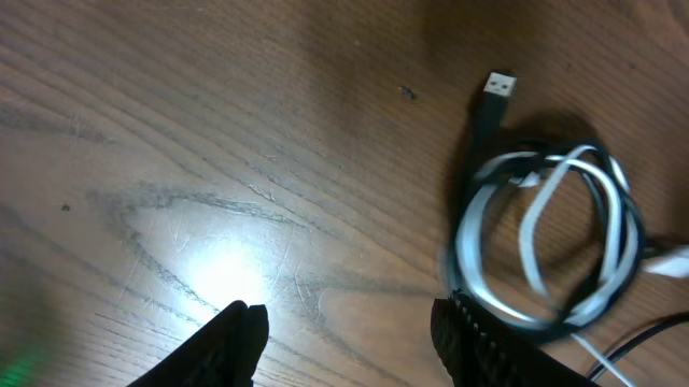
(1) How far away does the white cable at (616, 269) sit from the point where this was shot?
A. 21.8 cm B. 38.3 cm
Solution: A
